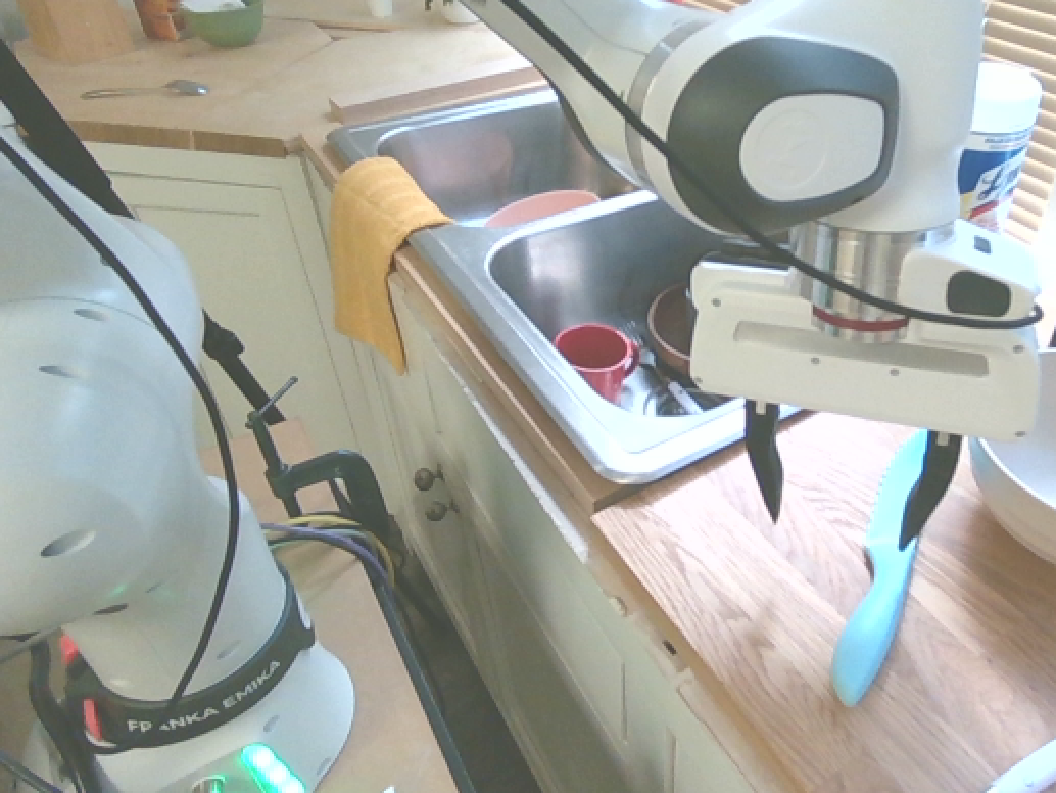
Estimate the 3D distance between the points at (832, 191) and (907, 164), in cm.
5.6
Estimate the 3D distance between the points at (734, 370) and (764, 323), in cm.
3.7
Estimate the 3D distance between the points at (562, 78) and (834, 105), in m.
0.156
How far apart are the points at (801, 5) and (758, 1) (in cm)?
2.1
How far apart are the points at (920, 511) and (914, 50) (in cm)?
27.3
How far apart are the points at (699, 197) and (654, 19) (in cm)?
10.9
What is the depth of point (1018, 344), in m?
0.415
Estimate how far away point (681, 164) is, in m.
0.343
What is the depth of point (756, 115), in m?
0.330
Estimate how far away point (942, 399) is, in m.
0.450
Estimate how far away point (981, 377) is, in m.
0.437
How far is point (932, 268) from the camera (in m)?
0.403
